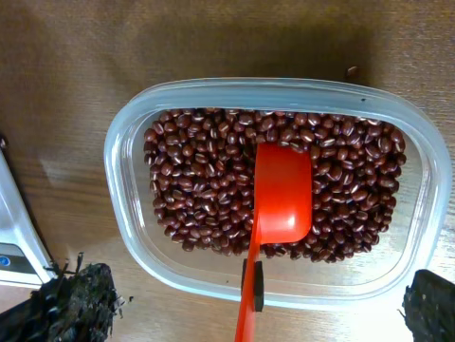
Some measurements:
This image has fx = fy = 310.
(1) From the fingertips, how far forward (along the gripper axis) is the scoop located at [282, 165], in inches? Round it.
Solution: 3 in forward.
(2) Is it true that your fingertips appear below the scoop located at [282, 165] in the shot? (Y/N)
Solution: Y.
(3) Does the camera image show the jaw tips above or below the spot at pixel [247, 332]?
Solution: In the camera image, the jaw tips are above the spot at pixel [247, 332].
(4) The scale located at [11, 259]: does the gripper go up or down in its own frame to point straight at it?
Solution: Move the gripper down.
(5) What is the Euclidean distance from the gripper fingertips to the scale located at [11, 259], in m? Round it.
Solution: I'd put it at 0.30 m.
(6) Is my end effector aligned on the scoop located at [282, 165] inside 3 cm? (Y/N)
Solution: Y
